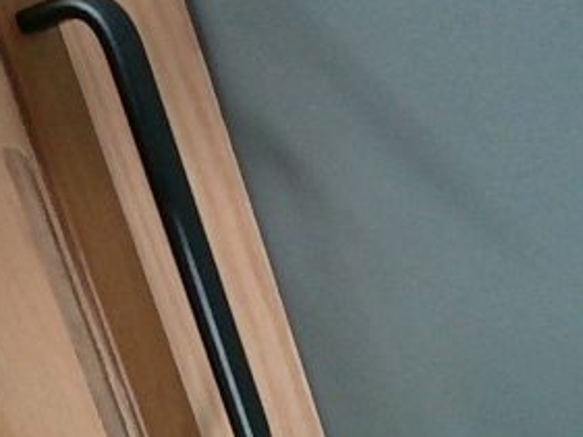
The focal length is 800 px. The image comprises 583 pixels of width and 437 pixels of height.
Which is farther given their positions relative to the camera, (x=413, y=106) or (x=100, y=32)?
(x=413, y=106)

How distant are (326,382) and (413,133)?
0.431 ft

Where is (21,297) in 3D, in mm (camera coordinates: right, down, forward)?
(-68, 20, 195)

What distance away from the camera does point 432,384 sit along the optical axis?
38.4 cm

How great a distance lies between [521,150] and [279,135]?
0.333ft

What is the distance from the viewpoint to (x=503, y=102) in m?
0.334

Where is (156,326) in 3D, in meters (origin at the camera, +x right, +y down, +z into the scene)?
(-0.044, 0.035, 0.258)

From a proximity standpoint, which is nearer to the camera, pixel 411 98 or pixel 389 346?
pixel 411 98

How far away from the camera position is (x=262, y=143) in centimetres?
36.9

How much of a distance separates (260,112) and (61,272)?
0.554 ft

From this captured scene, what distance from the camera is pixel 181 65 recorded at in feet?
1.099

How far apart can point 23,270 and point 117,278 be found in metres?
0.048

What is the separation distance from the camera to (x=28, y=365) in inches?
7.55

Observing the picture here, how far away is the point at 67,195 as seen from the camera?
226 mm

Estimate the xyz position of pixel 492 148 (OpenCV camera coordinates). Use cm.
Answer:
(8.0, -2.9, 34.1)

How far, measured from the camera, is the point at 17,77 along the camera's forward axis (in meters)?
0.214

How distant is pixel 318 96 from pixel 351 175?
1.49 inches

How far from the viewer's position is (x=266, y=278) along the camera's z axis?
37.8 cm

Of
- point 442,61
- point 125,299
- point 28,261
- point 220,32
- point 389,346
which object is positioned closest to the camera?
point 28,261

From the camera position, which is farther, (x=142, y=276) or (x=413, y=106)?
(x=413, y=106)

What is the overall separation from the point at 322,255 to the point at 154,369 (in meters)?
0.143

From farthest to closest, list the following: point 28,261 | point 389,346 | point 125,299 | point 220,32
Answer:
point 389,346 → point 220,32 → point 125,299 → point 28,261

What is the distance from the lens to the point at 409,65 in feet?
1.113
